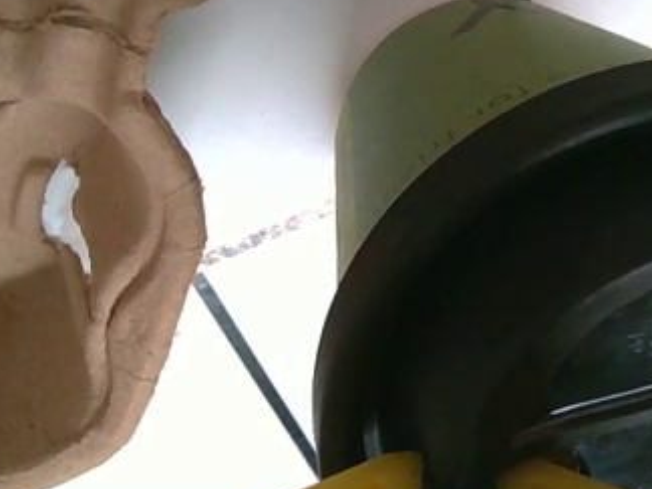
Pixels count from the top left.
(1) Need to know the nearer one: the spot at pixel (518, 345) or the spot at pixel (320, 31). Tell me briefly.
Solution: The spot at pixel (518, 345) sits closer.
(2) What's the camera depth reading for the spot at pixel (487, 395)? Tell me briefly.
Solution: Around 75 millimetres.
(3) Which object lies further away from the lens, the spot at pixel (504, 437) or the spot at pixel (236, 63)? Tell me briefly.
Solution: My answer is the spot at pixel (236, 63).
(4) which one closer to camera, the spot at pixel (23, 87) or the spot at pixel (270, 97)? Tell me briefly.
Solution: The closer one is the spot at pixel (23, 87).
(5) Measure how far the spot at pixel (518, 345) and the spot at pixel (23, 87) are from each other. Tell me briefly.
Solution: It comes to 101 millimetres.
(6) how far away is the spot at pixel (236, 63) from the spot at pixel (504, 437)
Tell me briefly.
Solution: The distance is about 125 millimetres.
(7) how far the spot at pixel (320, 31) from the spot at pixel (487, 395)
Tell me briefly.
Solution: Approximately 122 millimetres.
